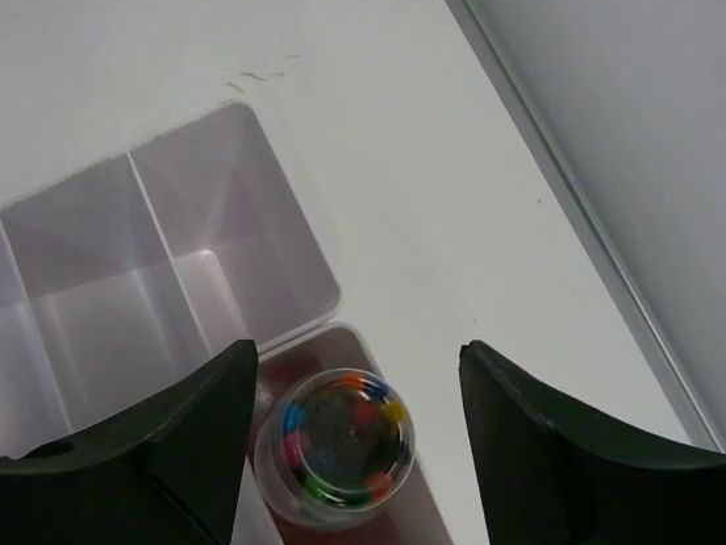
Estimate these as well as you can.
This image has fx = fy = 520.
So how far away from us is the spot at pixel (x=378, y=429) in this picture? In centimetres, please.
~16 centimetres
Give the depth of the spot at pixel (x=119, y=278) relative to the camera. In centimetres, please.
~29 centimetres
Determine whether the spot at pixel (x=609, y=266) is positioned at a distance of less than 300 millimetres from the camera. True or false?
false
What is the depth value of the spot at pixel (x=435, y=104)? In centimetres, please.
~43 centimetres
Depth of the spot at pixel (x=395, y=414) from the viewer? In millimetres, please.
~159 millimetres
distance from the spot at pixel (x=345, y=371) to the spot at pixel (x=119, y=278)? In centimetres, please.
~19 centimetres
